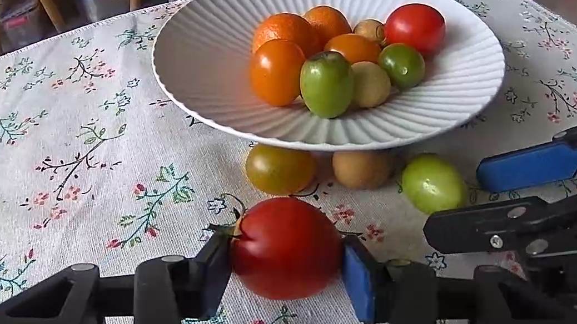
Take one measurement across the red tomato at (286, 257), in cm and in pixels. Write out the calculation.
Real size ≈ 3.6 cm
Edge pixels: (286, 197), (286, 299)
Size in the image = 299 - 197 = 102 px
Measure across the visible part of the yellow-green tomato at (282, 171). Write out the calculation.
Real size ≈ 3.4 cm
Edge pixels: (245, 165), (316, 178)
Size in the image = sqrt((316 - 245)^2 + (178 - 165)^2) = 72 px
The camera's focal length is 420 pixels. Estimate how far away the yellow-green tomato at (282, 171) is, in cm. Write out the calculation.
Distance from the camera = focal length * real size / size in the image = 420 * 3.4 / 72 = 19.8 cm
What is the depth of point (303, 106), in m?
0.229
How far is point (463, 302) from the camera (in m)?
0.088
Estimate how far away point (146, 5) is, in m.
1.160
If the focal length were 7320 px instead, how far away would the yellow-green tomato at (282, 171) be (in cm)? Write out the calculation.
Distance from the camera = focal length * real size / size in the image = 7320 * 3.4 / 72 = 345.7 cm
